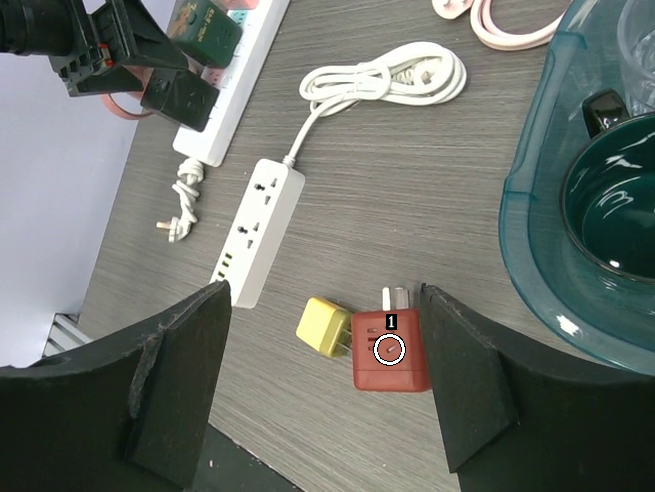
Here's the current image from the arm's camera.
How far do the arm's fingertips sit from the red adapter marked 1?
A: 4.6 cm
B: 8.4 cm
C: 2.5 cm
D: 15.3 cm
D
